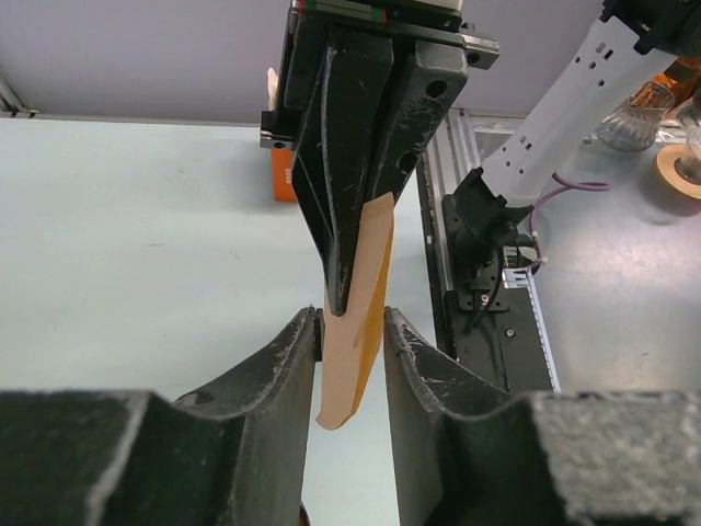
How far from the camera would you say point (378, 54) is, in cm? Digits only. 14.6
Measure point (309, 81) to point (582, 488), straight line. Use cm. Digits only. 17.2
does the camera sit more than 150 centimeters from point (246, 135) no
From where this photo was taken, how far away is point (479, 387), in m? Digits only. 0.081
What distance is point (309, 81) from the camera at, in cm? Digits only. 17.2
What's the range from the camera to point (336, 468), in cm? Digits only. 47.4
